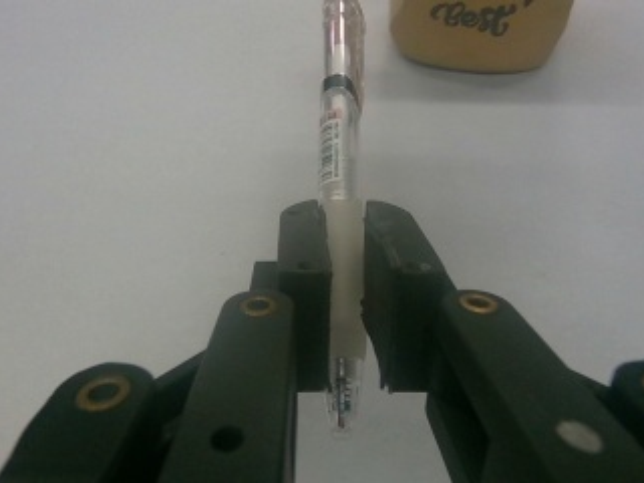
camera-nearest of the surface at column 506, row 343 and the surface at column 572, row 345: the surface at column 506, row 343
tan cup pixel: column 481, row 33
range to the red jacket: not found
